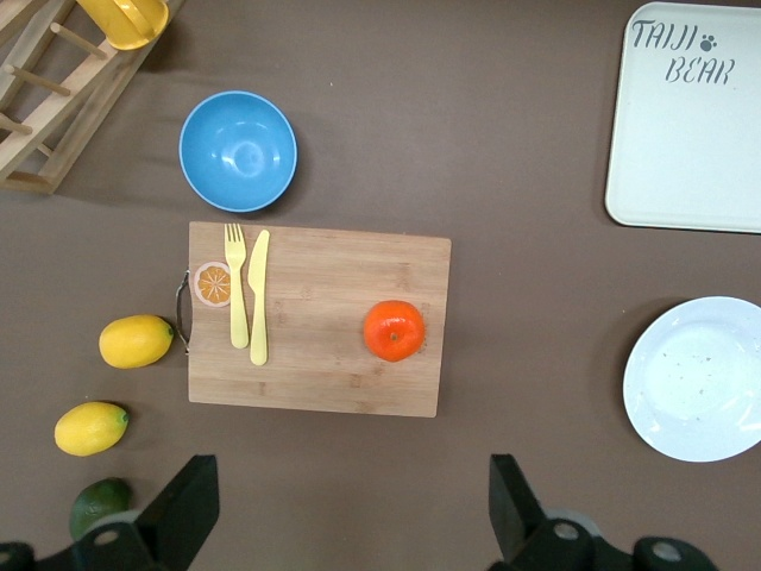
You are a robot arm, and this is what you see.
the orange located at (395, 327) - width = 0.072 metres
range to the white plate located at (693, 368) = 0.617 metres
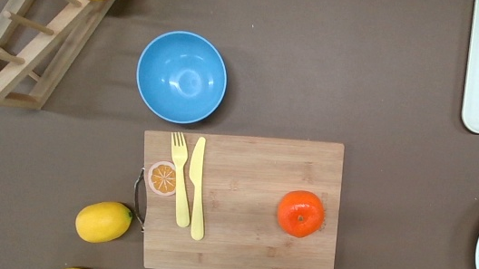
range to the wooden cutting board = 0.583 metres
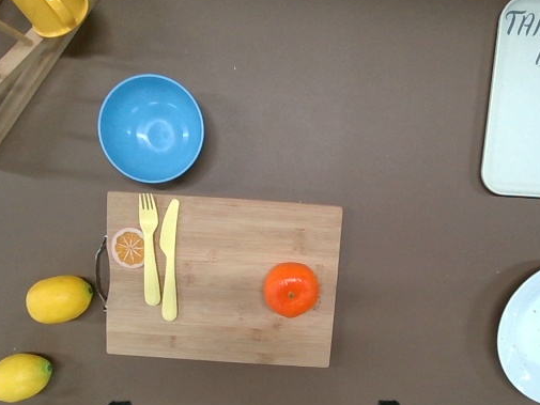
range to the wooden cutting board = 0.583 metres
